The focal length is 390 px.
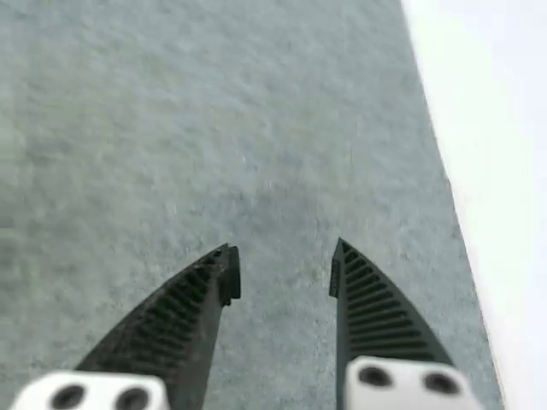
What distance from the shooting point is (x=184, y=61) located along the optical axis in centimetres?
31.6

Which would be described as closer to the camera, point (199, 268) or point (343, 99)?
point (199, 268)

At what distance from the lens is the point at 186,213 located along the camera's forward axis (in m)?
0.282

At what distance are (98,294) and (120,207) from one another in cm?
5.8

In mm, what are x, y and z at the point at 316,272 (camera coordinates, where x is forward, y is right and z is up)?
(314, 39, -59)

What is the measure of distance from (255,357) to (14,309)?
156 millimetres

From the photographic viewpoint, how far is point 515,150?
1.362 feet

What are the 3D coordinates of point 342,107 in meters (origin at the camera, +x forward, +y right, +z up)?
(0.367, 0.069, 0.087)

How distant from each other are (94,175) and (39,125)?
4.7 centimetres

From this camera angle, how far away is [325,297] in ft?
1.022

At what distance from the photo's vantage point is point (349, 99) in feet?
1.224

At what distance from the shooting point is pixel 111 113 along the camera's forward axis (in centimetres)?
28.1

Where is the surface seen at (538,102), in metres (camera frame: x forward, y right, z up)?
(0.400, 0.277, 0.101)

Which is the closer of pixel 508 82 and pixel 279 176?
pixel 279 176

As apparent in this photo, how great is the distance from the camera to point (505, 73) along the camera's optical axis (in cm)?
42.5

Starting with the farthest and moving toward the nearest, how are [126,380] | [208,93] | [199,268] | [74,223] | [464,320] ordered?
[464,320] > [208,93] > [74,223] > [199,268] > [126,380]

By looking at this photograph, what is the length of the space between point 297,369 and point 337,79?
0.258 metres

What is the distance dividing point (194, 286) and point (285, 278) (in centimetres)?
19.7

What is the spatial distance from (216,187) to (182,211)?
0.108ft

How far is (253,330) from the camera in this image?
282mm

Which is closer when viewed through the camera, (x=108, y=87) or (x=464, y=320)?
(x=108, y=87)

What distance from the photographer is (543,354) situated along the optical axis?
387 millimetres

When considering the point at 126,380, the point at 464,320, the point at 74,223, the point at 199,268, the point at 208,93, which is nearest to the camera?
the point at 126,380
